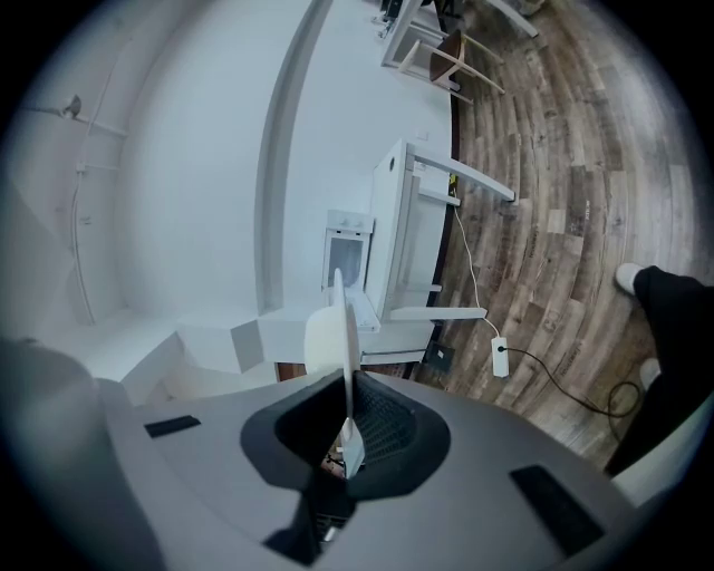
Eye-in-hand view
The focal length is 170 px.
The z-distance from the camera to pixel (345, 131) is 37.6in.
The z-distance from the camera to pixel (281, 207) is 42.0in.
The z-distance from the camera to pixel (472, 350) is 40.4in.
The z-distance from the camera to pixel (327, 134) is 37.2in.
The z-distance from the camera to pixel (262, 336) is 45.2in.
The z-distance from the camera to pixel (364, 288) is 39.8in.
